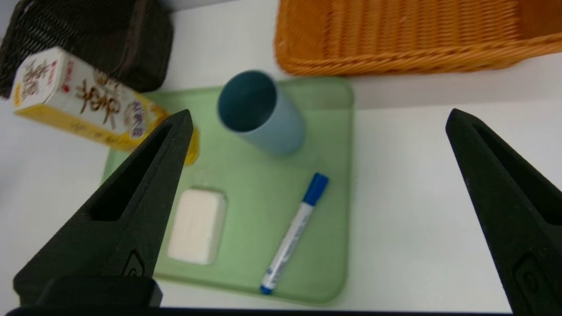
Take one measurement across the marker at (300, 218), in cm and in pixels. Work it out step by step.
True span ≈ 14.5 cm
Opposite edges: (263, 293), (322, 175)
Span in the image = sqrt((322 - 263)^2 + (293 - 175)^2) = 132 px
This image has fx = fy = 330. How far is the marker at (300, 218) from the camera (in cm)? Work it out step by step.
Distance from the camera = focal length * true span / span in the image = 330 * 14.5 / 132 = 36.2 cm
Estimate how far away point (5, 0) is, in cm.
61.6
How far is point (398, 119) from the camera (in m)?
0.391
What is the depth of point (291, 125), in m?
0.368
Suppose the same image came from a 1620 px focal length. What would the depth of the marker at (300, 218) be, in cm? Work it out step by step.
Distance from the camera = focal length * true span / span in the image = 1620 * 14.5 / 132 = 178.0 cm
